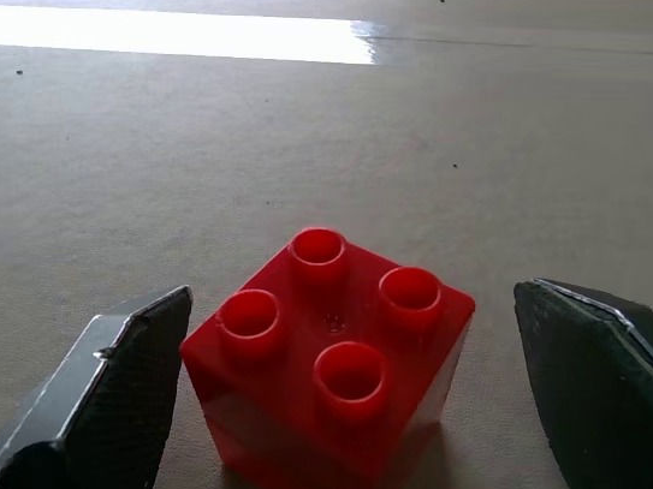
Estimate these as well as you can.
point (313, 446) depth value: 0.066 m
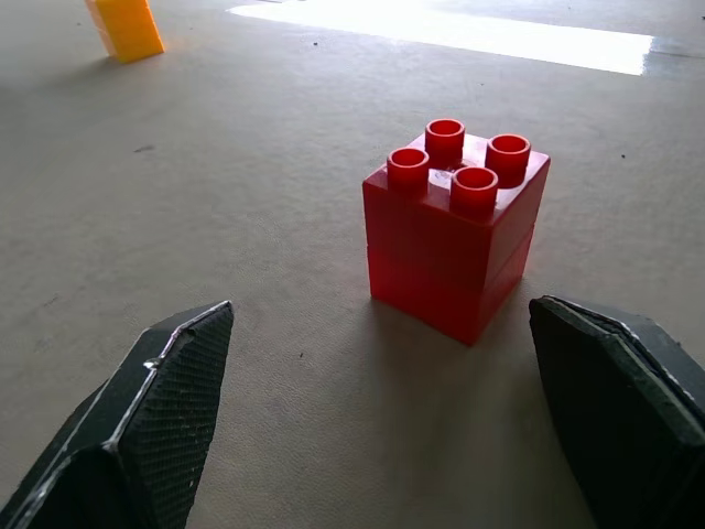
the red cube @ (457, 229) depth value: 0.089 m
